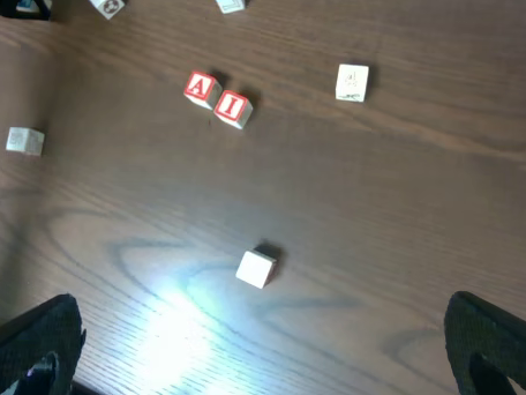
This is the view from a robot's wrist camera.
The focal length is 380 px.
Q1. Hey, is the blue-and-white block at pixel 226,0 within 30 centimeters of your fingertips right now? (yes/no)
A1. no

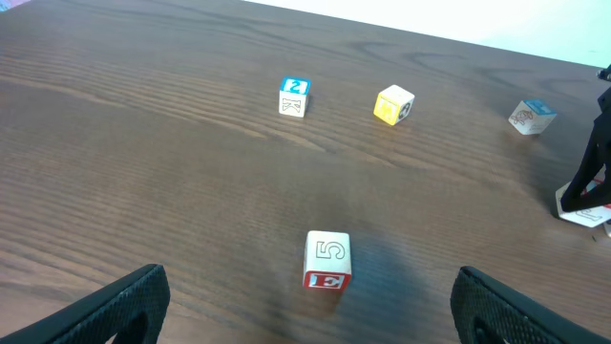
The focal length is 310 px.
Q2. Hey, is the yellow block at pixel 387,109 within 19 centimeters of your fingertips right now? (yes/no)
A2. no

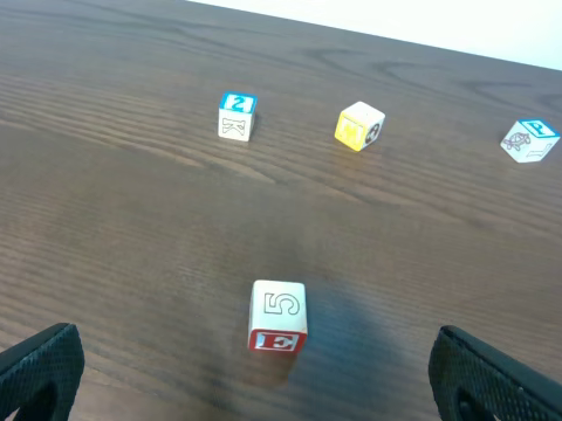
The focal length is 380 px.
Q3. Hey, is the cube at pixel 533,136 within 20 centimeters of your fingertips right now? (yes/no)
A3. no

